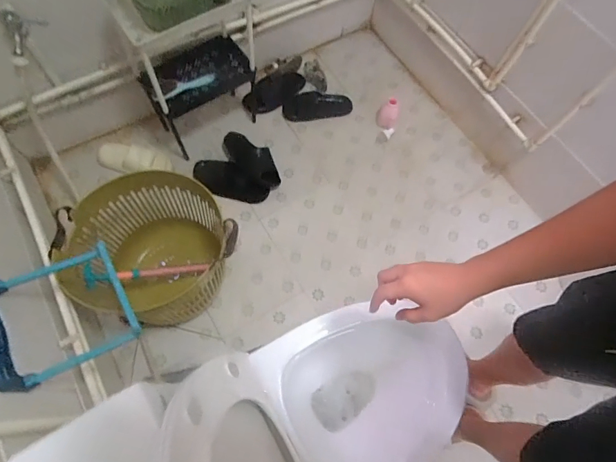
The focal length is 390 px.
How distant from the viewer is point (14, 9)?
3.041 ft

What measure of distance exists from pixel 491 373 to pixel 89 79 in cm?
140.4

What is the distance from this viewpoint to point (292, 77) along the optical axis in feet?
4.920

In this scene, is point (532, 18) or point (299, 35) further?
point (299, 35)

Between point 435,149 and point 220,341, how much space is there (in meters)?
1.030

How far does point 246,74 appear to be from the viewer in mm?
1254

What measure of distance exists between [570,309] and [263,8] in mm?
1289

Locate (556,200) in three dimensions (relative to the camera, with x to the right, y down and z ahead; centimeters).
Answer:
(85.3, -10.6, 133.5)

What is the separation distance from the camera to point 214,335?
1191 mm

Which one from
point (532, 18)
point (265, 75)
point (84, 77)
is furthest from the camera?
point (265, 75)

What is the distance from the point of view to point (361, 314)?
834 millimetres

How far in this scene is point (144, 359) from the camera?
111.5 cm

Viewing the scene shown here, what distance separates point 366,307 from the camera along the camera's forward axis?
861mm

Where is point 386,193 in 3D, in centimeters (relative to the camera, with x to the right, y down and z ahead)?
(27.9, -13.5, 138.8)

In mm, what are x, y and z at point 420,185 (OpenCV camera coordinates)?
(407, -168, 1413)

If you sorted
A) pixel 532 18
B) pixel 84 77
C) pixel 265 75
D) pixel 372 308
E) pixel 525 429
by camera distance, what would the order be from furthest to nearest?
1. pixel 265 75
2. pixel 84 77
3. pixel 532 18
4. pixel 525 429
5. pixel 372 308

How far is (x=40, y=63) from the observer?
1049 millimetres

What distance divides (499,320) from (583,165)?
544mm

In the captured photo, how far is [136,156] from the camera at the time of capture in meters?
1.312

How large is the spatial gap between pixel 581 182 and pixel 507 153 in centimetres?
24.9

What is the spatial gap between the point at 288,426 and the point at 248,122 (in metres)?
1.094

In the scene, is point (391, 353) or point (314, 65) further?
point (314, 65)

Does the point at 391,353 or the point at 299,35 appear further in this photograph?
the point at 299,35
